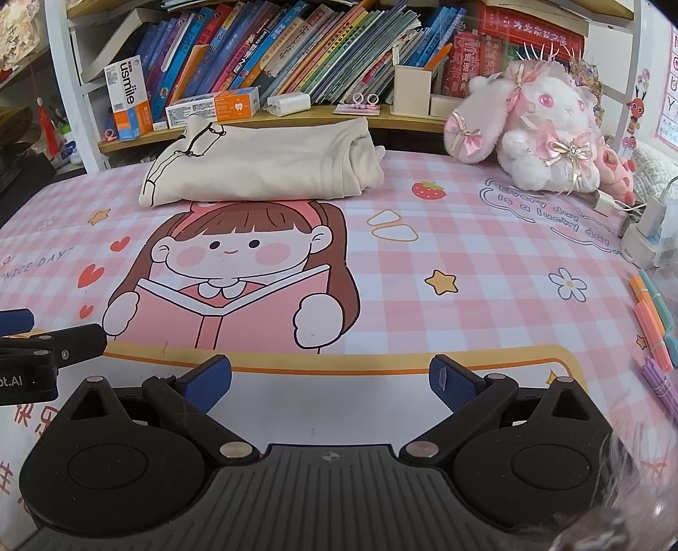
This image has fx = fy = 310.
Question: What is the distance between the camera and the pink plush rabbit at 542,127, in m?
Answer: 0.279 m

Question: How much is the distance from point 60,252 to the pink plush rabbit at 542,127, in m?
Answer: 0.594 m

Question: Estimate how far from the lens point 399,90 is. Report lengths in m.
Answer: 0.376 m

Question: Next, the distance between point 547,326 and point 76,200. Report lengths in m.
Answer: 0.616 m

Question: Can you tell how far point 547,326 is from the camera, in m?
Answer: 0.192 m

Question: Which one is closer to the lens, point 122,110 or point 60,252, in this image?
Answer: point 60,252

